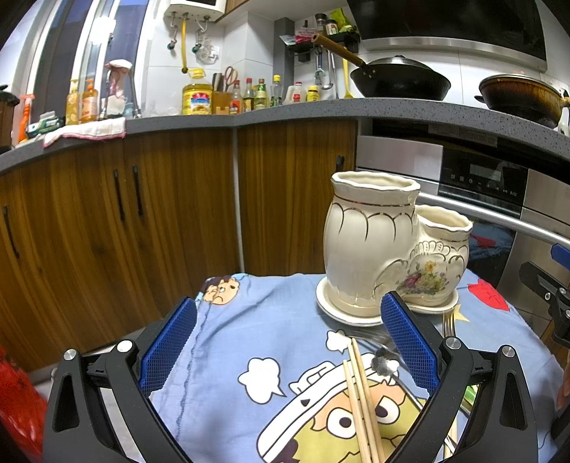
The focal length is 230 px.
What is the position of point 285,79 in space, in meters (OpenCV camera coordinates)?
(0.001, -0.869, 1.110)

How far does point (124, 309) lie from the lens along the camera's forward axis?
0.607 meters

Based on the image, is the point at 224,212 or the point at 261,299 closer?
the point at 261,299

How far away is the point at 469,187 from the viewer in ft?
1.084

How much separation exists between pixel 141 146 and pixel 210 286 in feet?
1.692

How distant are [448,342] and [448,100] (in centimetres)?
103.3

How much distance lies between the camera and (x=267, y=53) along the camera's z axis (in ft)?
3.452

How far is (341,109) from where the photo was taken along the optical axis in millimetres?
447

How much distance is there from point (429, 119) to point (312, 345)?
0.417 meters

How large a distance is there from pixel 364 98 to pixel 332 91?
0.733 m

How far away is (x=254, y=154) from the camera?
727 mm

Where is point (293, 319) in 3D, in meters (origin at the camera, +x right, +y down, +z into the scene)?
(0.009, 0.094, 0.234)

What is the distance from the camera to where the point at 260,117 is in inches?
24.71

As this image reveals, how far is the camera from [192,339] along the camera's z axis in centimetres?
19.6

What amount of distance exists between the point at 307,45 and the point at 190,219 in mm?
1045

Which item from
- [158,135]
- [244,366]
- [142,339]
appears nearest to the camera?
[142,339]

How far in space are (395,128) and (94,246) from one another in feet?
2.926

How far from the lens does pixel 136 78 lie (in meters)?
0.901

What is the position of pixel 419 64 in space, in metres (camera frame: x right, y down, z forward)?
(0.401, -0.504, 0.463)

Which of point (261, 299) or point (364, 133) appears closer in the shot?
point (261, 299)

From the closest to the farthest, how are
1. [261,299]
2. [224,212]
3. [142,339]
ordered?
[142,339] < [261,299] < [224,212]

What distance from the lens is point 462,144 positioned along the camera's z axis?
38.7 cm

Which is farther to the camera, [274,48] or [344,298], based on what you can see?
[274,48]
